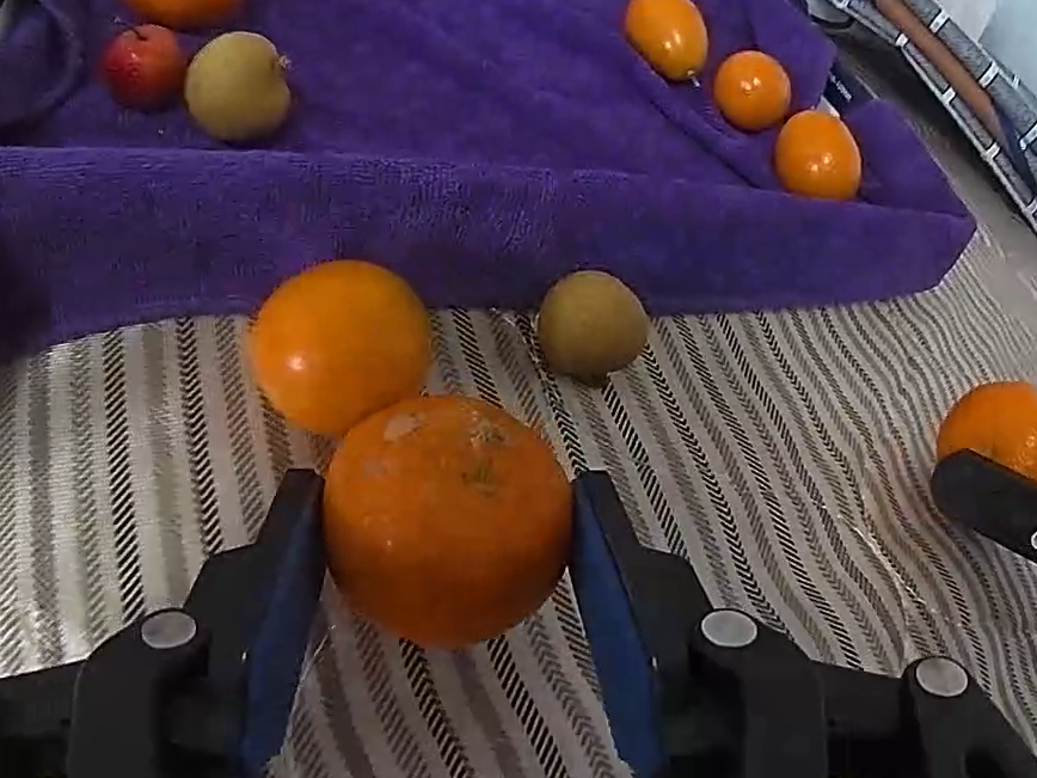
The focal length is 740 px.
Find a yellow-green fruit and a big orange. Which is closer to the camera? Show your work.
Yellow-green fruit: at (593, 322), depth ≈ 16.0 cm
Big orange: at (447, 506), depth ≈ 10.3 cm
Comparison: 10.3 < 16.0
Answer: big orange
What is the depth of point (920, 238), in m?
0.208
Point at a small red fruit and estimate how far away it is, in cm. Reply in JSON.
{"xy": [142, 68], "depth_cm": 17.2}
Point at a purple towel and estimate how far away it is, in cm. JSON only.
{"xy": [480, 139], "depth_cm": 21.0}
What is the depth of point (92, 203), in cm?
12.4
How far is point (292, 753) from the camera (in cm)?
10.2
